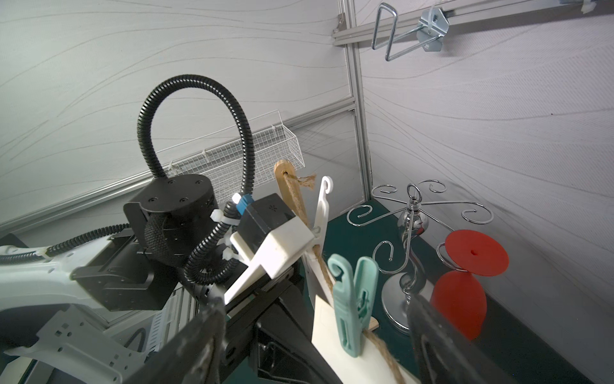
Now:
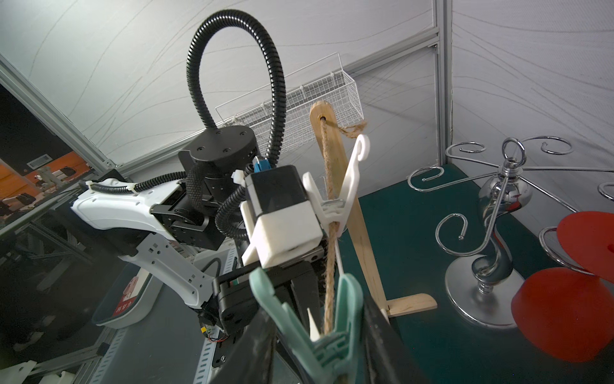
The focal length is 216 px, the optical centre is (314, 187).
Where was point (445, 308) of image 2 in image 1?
[385, 325]
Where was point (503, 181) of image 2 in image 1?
[410, 213]
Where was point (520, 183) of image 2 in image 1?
[420, 214]
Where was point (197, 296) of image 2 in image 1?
[120, 382]
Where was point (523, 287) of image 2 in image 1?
[434, 290]
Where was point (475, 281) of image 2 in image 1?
[403, 295]
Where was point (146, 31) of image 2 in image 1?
[65, 74]
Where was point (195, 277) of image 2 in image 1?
[118, 358]
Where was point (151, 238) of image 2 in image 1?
[60, 317]
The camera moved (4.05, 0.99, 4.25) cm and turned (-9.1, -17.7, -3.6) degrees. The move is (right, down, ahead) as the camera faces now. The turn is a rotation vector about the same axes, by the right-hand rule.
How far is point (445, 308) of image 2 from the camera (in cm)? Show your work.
Same point in image 1: (385, 325)
Lens distortion: small, but non-square pixels can throw off triangulation
Depth by eye ≈ 46.2 cm
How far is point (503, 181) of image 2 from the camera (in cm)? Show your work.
Same point in image 1: (410, 213)
Lens distortion: small
With the camera's turn undone = (410, 213) rotated by (9.1, 17.7, 3.6) degrees = (503, 190)
Disparity in y = 190 - 181 = 9 px, too small to triangulate
Depth by eye ≈ 27.3 cm
